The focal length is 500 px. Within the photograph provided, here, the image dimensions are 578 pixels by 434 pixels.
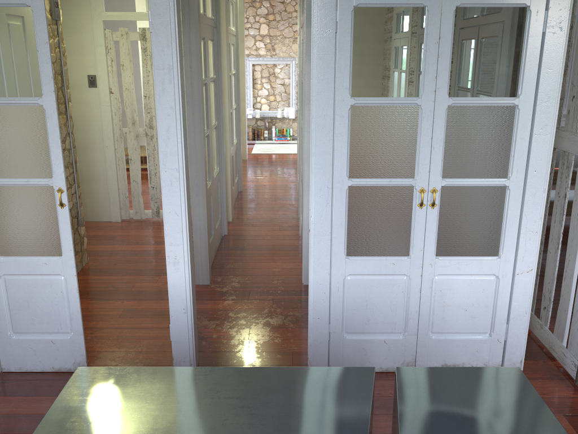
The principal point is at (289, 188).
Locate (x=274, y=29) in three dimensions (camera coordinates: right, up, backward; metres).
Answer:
(-0.31, 3.35, -10.52)

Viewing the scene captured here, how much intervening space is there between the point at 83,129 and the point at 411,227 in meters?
4.05

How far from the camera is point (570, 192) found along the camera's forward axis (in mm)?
5728

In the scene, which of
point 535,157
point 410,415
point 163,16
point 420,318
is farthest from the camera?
point 420,318

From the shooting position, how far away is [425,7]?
2473mm

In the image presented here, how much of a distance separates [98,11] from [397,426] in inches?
193

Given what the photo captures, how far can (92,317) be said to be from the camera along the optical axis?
3.61 m

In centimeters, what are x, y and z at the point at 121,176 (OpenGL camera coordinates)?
(-188, 15, -561)

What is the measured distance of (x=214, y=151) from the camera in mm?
4932

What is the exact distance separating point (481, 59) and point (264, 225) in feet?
11.4

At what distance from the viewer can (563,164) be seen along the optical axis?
302 cm

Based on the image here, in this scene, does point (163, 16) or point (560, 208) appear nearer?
point (163, 16)

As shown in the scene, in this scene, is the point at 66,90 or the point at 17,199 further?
the point at 66,90

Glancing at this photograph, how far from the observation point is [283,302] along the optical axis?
12.6 ft

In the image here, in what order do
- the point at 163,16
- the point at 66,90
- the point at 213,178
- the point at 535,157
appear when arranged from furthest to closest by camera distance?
the point at 213,178 → the point at 66,90 → the point at 535,157 → the point at 163,16

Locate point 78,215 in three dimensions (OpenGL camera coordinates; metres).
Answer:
(-1.83, -0.23, -4.35)

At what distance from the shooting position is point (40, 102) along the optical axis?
2.58 m

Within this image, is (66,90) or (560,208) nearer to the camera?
(560,208)

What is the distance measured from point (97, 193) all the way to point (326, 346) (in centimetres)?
371

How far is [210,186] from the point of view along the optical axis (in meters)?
4.45

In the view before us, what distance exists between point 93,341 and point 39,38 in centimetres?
194

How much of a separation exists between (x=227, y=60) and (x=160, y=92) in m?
2.87

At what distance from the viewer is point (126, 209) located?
571 cm
